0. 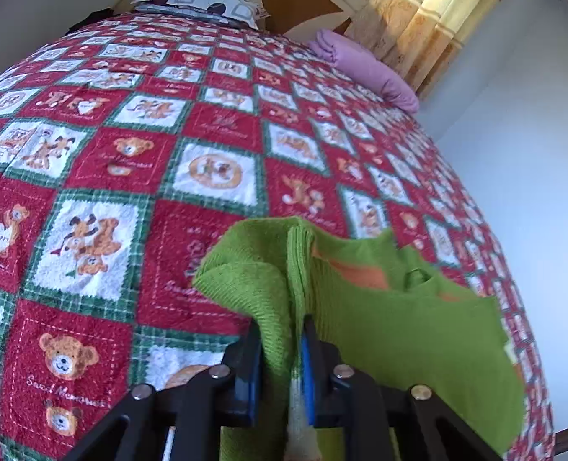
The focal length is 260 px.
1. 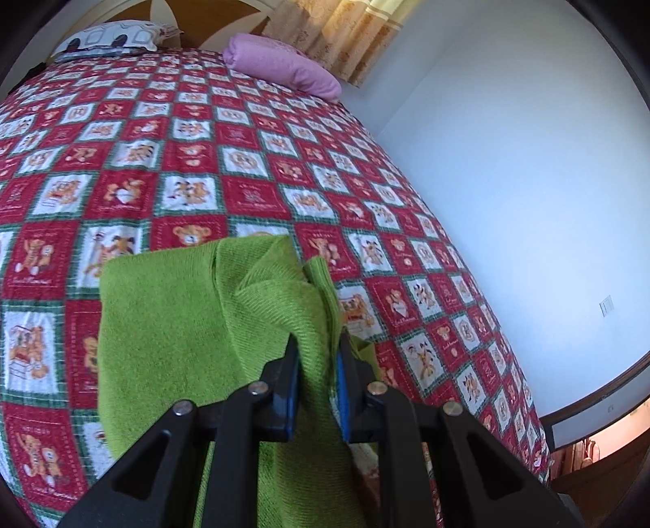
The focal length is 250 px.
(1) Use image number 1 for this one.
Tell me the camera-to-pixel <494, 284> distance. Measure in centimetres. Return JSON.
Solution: {"result_cm": 111.9}
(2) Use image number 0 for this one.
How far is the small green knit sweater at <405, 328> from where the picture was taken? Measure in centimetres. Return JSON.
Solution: {"result_cm": 19.2}
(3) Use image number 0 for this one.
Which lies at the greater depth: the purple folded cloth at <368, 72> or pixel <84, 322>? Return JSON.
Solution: {"result": "purple folded cloth at <368, 72>"}
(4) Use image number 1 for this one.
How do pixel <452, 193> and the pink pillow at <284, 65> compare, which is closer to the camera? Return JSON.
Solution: {"result": "pink pillow at <284, 65>"}
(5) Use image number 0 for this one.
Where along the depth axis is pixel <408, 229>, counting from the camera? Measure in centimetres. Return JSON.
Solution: {"result_cm": 34.0}
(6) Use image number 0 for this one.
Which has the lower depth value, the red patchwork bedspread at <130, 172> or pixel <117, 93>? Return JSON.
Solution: {"result": "red patchwork bedspread at <130, 172>"}
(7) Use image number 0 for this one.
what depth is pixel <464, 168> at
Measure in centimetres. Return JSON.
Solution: {"result_cm": 161.2}
